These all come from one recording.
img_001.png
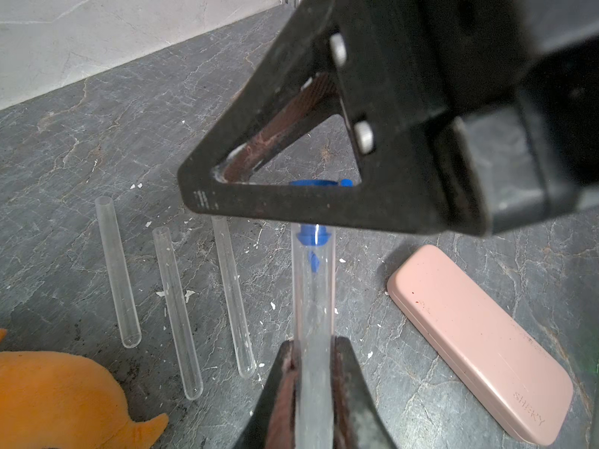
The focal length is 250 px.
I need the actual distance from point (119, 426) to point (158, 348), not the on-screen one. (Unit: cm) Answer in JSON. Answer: {"answer_cm": 5.2}
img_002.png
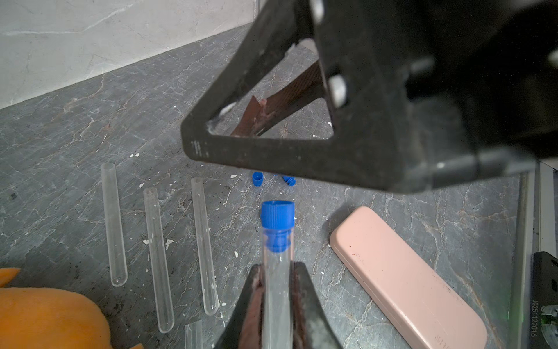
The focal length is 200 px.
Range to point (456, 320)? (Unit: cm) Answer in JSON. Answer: {"answer_cm": 19.8}
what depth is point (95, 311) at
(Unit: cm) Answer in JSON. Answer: {"answer_cm": 17.7}
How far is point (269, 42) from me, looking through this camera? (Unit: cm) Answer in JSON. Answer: {"answer_cm": 7.0}
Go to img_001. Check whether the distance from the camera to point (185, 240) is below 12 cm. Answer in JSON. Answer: {"answer": false}
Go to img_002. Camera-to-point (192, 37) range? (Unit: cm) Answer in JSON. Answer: {"answer_cm": 48.5}
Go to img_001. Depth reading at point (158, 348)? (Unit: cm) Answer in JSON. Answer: {"answer_cm": 23.1}
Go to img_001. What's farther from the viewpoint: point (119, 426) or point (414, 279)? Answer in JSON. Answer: {"answer": "point (414, 279)"}
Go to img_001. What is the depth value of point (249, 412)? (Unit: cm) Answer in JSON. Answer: {"answer_cm": 21.3}
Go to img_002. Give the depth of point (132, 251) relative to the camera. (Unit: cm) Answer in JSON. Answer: {"answer_cm": 22.4}
